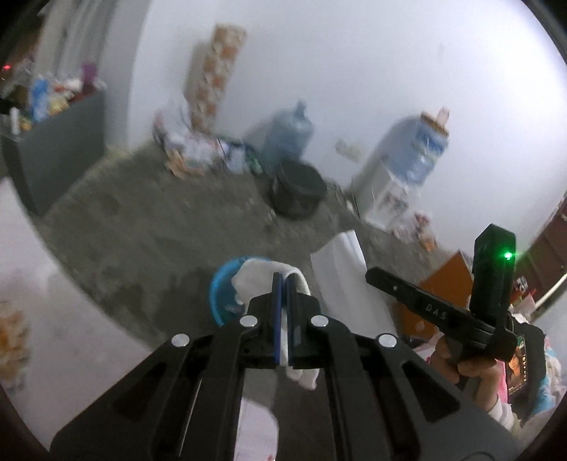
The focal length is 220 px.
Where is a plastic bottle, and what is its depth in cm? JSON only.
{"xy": [290, 133], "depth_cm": 114.8}
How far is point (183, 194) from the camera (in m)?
0.952
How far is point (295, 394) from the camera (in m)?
0.542
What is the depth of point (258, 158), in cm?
132.7
